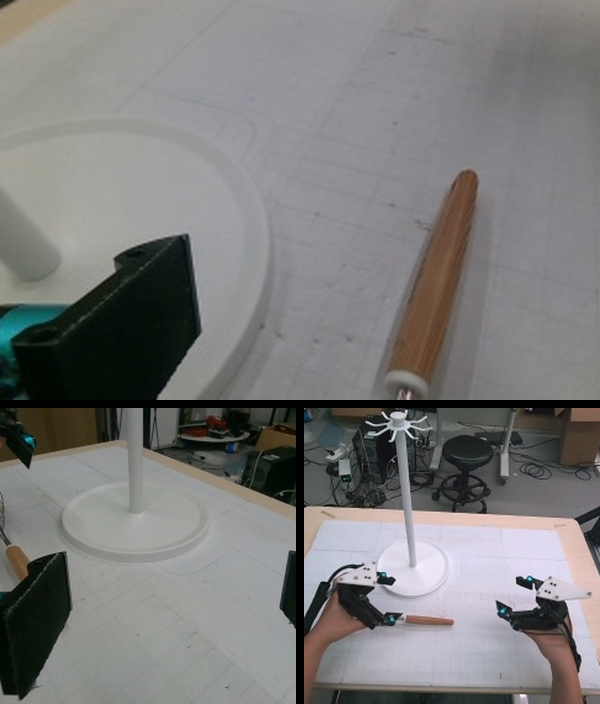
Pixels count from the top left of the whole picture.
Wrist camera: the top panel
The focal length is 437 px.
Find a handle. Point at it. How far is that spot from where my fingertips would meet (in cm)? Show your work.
Where the fingertips would meet: pixel (398, 257), depth ≈ 11.4 cm
Handle: pixel (438, 276), depth ≈ 18.4 cm
Forward = object depth - fingertip depth = 18.4 - 11.4 = 7.0 cm
Right of the fingertips ≈ 2.3 cm
Down from the fingertips ≈ 1.2 cm
Straight-line distance = √(forward² + right² + down²) = √(7.0² + 2.3² + 1.2²) = 7.5 cm
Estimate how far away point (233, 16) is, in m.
0.361
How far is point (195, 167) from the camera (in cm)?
23.8
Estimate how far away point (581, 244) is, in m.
0.226
